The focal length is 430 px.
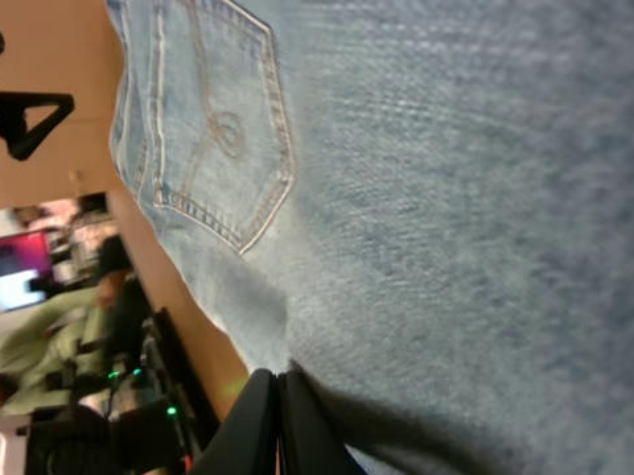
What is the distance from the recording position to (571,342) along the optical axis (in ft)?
0.334

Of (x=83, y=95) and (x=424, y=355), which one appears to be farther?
(x=83, y=95)

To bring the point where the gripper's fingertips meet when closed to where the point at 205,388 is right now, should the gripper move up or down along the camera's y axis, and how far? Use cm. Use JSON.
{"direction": "down", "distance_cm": 12.3}

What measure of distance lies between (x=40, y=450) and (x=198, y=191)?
0.289m

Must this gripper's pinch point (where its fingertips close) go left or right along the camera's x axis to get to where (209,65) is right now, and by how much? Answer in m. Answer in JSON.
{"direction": "left", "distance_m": 0.046}

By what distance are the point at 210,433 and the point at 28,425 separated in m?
0.164

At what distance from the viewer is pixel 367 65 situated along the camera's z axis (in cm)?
13.4

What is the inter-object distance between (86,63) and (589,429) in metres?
0.839

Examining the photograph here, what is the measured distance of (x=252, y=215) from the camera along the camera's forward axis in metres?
0.211

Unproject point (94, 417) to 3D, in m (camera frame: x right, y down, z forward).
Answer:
(-0.211, 0.172, 0.387)

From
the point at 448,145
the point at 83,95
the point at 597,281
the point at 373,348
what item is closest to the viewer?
the point at 597,281

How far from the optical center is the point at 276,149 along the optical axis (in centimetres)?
18.3

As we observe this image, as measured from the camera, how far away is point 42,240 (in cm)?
248.2

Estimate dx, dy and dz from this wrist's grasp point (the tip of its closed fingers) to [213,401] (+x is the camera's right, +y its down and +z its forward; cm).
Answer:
(-9.5, 13.0, 32.6)

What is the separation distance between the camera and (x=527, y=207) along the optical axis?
0.104 meters

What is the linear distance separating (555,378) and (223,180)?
7.00 inches

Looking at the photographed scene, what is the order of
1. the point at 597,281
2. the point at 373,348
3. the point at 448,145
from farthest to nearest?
the point at 373,348, the point at 448,145, the point at 597,281

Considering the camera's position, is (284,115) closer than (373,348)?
No

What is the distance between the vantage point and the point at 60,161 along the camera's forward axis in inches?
29.61

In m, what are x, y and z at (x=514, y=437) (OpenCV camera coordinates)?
(0.050, 0.051, 0.114)

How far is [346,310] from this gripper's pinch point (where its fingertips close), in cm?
5.9

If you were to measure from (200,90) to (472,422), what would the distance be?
0.199 m

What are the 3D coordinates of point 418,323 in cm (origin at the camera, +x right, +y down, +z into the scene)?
(2.9, 2.5, 13.0)

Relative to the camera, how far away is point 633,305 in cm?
9.2

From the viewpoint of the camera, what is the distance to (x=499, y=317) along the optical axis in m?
0.113

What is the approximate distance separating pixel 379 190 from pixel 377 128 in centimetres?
1.9

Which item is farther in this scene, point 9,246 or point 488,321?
point 9,246
